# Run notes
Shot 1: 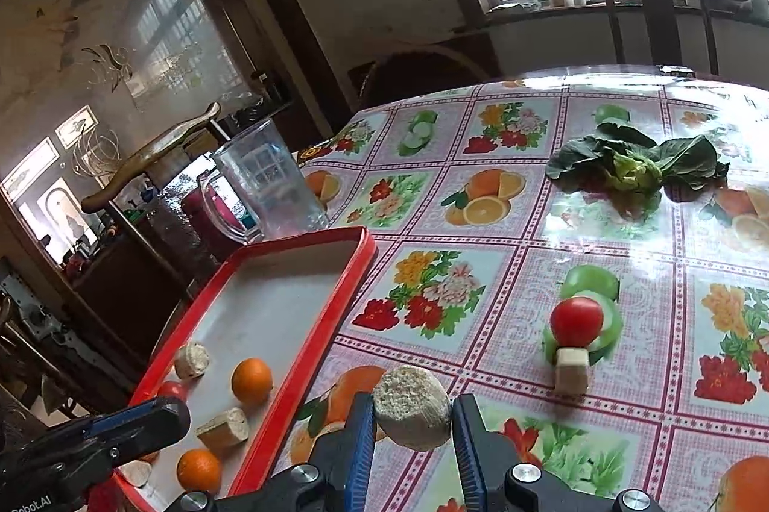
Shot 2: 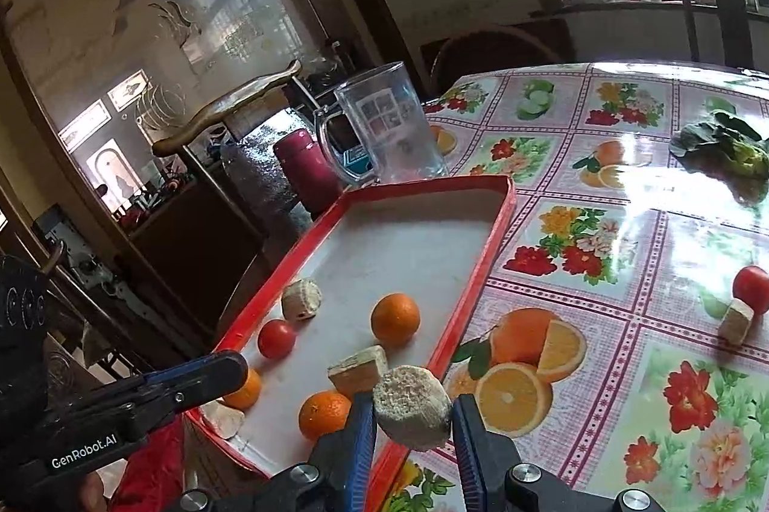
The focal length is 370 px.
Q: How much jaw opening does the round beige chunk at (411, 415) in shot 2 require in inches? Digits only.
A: 1.0
